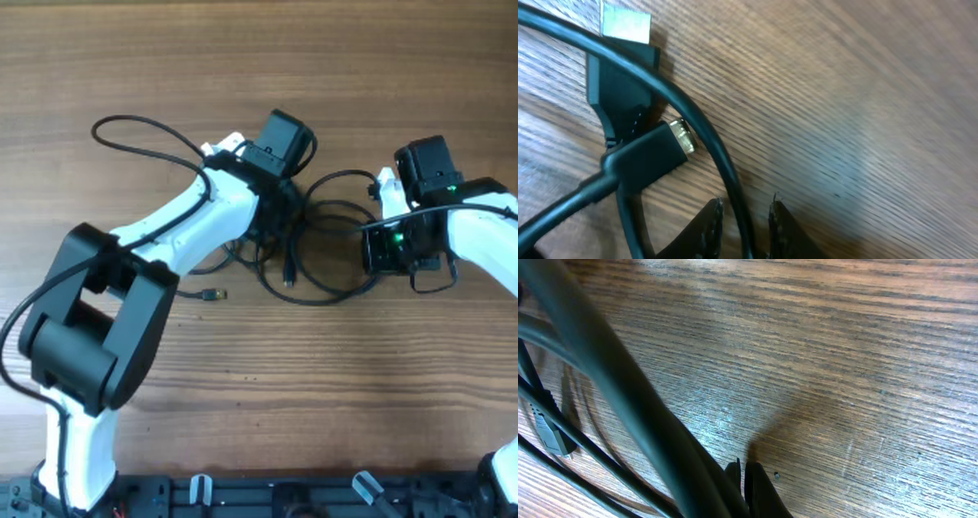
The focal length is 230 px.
- Which object has the greater depth, the small grey plug near <550, 435> or pixel <875, 458>?
- the small grey plug near <550, 435>
- depth of pixel <687, 351>
[m]
- 0.094 meters
- At what distance from the camera does pixel <820, 310> appear in m?
- 0.073 meters
- What's the depth to pixel <608, 488> in m?
- 0.142 meters
- How far does the camera sit from pixel <953, 452> in m?
- 0.073 meters
